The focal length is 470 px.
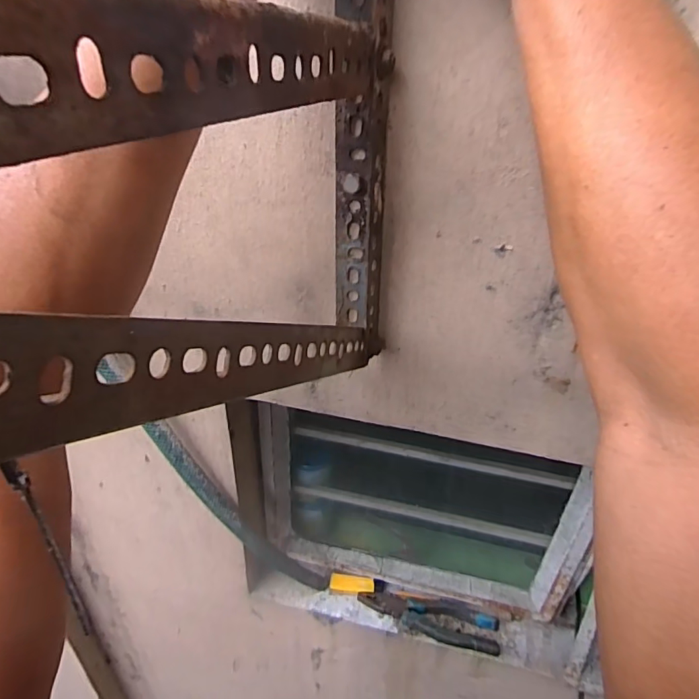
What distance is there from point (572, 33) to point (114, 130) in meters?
0.194

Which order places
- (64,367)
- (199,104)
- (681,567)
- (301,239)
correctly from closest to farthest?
1. (64,367)
2. (199,104)
3. (681,567)
4. (301,239)

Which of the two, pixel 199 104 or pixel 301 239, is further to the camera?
pixel 301 239

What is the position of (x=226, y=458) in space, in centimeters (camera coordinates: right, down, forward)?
(-14.7, 13.0, 56.2)

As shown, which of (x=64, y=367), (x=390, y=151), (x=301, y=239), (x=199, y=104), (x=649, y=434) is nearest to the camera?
(x=64, y=367)

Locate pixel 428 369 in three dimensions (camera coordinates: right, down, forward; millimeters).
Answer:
(72, 19, 430)

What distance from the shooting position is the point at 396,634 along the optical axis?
681 millimetres

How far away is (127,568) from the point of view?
0.770m

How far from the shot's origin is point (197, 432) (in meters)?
0.552

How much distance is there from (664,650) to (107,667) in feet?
3.871

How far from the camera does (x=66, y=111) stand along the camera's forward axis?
10.7cm

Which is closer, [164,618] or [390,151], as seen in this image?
[390,151]

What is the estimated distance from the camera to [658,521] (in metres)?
0.184

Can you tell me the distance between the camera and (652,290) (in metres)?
0.186

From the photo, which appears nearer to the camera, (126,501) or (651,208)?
(651,208)

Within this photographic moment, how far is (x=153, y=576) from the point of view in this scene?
2.503 feet

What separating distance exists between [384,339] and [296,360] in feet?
0.568

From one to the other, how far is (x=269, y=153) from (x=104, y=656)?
3.566ft

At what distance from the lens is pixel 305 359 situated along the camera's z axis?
0.276 m

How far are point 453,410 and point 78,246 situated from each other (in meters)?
0.335

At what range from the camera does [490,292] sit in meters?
0.378

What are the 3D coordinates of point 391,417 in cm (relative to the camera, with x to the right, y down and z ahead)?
(4.2, 6.7, 46.7)

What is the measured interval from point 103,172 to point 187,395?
0.129 meters
